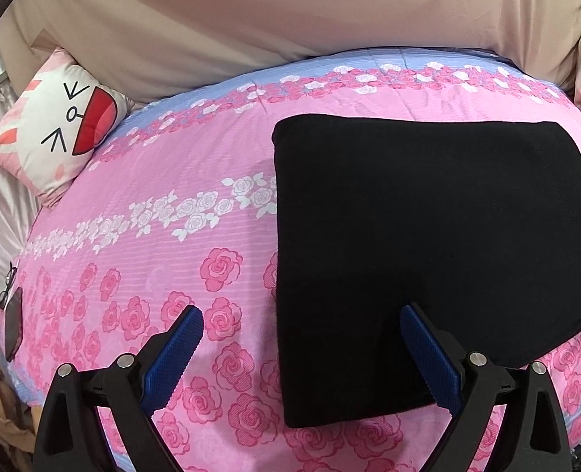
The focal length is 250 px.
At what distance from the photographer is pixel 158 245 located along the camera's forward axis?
23.0 centimetres

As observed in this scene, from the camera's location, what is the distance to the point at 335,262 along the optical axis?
142 mm

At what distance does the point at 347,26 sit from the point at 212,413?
1.895 feet

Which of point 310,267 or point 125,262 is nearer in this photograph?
point 310,267

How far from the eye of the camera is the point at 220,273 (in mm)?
194

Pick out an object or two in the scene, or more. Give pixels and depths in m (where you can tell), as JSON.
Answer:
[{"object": "white cartoon-face pillow", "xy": [57, 127]}, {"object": "black pants", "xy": [423, 250], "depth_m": 0.134}, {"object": "pink rose bedspread", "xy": [158, 250], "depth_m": 0.226}]

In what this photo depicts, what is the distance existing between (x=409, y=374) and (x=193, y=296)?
6.39 inches

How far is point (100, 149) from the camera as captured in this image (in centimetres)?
50.7

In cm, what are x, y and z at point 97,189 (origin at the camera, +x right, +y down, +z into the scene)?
(-36.1, -8.8, 36.4)

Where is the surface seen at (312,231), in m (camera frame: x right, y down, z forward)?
(0.014, -0.003, 0.156)

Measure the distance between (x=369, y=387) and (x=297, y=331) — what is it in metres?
0.049

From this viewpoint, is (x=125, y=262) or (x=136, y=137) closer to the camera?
(x=125, y=262)

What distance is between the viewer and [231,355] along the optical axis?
154 mm

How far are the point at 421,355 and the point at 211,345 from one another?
0.137 metres

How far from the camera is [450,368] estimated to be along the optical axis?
0.202ft

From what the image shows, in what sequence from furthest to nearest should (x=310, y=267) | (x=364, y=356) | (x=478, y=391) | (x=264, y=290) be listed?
(x=264, y=290) > (x=310, y=267) > (x=364, y=356) > (x=478, y=391)

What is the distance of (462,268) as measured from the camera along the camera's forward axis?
0.124m

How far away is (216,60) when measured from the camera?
0.439 m
